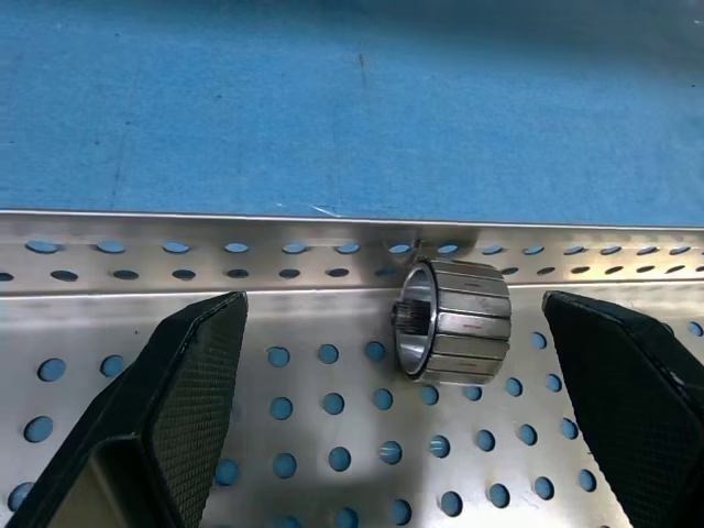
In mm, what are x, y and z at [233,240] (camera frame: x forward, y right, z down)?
(108, -28, -6)

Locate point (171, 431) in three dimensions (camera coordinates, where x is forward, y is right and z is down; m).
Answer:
(0.061, -0.025, 0.024)

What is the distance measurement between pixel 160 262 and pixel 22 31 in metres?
0.118

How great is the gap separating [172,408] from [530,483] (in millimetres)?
111

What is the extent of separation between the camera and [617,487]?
73 mm

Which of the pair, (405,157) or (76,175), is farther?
(405,157)

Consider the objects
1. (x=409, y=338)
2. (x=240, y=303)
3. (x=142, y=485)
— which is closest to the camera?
(x=142, y=485)

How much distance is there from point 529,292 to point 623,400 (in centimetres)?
8.8

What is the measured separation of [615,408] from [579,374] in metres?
0.012

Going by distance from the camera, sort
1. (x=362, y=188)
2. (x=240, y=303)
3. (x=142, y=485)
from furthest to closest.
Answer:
(x=362, y=188)
(x=240, y=303)
(x=142, y=485)

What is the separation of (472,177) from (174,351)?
143 millimetres

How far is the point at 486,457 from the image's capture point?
127mm

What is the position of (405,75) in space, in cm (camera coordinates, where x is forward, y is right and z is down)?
(19.3, 2.6, -8.5)

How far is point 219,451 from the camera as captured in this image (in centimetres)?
7.8

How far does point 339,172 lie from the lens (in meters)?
0.161

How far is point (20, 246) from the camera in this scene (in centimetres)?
9.7

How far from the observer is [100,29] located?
0.165 metres

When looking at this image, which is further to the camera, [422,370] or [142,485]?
[422,370]

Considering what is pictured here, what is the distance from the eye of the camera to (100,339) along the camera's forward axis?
0.385ft

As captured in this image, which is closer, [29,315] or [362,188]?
[29,315]

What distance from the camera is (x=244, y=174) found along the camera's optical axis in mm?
151

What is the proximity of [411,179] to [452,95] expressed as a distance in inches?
2.20

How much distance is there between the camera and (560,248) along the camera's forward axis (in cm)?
13.7
